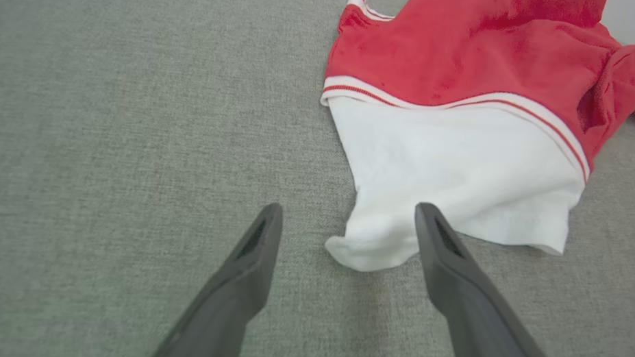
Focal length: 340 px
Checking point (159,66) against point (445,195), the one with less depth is point (445,195).
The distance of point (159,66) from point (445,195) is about 5.7 in.
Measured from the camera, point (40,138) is 5.4 in away.
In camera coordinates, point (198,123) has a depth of 6.0 in.
